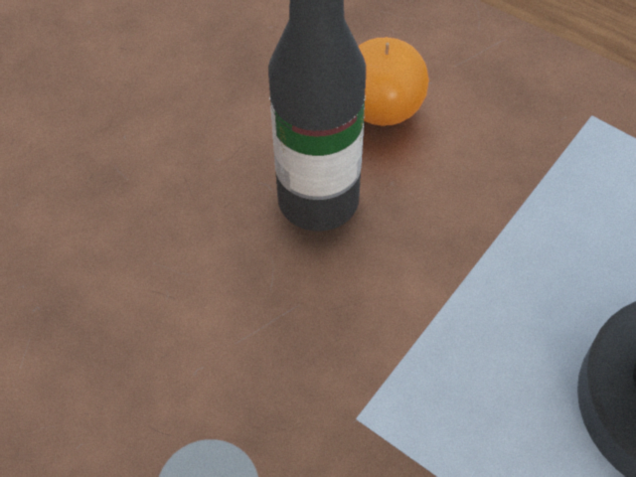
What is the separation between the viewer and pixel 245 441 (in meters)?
0.595

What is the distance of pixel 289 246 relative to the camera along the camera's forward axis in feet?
2.202

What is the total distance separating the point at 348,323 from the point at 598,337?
0.162 meters

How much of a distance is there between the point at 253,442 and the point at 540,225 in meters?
0.257

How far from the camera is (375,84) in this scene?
0.682 m

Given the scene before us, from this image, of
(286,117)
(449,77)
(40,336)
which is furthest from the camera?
(449,77)

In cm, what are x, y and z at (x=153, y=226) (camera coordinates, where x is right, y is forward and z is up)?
(-11.9, 68.1, 0.9)

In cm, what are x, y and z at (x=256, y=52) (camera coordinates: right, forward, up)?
(-5.0, 77.0, 15.2)

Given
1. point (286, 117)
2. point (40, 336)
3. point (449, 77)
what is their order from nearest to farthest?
point (286, 117)
point (40, 336)
point (449, 77)

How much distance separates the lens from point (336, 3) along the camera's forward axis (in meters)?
0.518

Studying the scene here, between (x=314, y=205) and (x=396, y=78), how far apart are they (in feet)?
0.374

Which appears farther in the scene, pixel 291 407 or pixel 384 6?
pixel 384 6

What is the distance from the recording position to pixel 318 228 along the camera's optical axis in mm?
675

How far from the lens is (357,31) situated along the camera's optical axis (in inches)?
30.76

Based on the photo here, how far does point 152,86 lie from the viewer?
751 mm

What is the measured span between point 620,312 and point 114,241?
0.348 m

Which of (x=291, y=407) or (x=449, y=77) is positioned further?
(x=449, y=77)

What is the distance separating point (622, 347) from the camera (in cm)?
58.9

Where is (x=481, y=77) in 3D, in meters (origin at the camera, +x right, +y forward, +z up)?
(0.130, 0.754, 0.129)

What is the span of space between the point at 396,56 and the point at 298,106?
149mm

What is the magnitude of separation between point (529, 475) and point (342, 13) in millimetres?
301

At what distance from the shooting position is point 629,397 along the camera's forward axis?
0.572m
